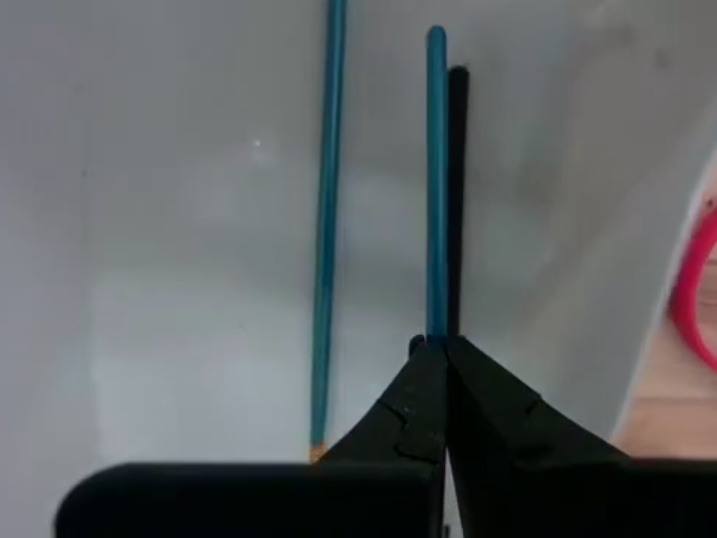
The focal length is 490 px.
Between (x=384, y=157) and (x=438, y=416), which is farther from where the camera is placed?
(x=384, y=157)

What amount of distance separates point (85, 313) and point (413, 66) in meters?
0.12

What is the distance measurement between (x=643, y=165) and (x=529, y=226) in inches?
1.30

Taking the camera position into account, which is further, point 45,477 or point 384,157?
point 45,477

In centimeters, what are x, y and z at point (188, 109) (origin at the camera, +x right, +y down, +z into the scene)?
(-4.4, -4.1, 12.9)

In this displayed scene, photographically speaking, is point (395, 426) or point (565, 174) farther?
point (565, 174)

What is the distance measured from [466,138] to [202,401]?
114 millimetres

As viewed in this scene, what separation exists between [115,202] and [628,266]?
5.66 inches

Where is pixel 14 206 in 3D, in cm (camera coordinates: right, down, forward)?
(-9.6, -1.7, 14.2)

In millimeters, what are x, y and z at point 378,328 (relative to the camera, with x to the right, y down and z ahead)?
(6, 17, 143)

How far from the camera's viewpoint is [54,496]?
0.18 meters

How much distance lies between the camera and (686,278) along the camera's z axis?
0.13m

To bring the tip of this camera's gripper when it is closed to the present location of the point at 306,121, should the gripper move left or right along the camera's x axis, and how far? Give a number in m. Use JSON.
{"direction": "left", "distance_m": 0.032}

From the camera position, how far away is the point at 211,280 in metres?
0.14

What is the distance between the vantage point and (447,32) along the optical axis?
0.12 m

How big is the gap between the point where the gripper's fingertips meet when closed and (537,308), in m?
0.05

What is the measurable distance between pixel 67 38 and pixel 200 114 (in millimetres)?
36

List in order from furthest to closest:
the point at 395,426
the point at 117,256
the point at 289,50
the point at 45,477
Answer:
the point at 45,477 → the point at 117,256 → the point at 289,50 → the point at 395,426

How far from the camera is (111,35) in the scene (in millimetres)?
125

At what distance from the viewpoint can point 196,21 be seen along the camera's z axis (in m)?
0.12

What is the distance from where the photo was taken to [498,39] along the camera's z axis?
116 mm

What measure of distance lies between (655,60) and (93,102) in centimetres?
14.3

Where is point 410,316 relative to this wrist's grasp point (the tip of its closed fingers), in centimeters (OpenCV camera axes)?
(-0.3, -0.6, 3.3)

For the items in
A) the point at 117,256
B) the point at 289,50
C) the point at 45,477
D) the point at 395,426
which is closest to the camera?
the point at 395,426

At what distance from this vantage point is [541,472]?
50 mm

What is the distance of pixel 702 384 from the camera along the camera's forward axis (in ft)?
0.46

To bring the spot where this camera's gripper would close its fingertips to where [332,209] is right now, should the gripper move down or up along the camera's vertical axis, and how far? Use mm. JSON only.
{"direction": "up", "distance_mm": 36}
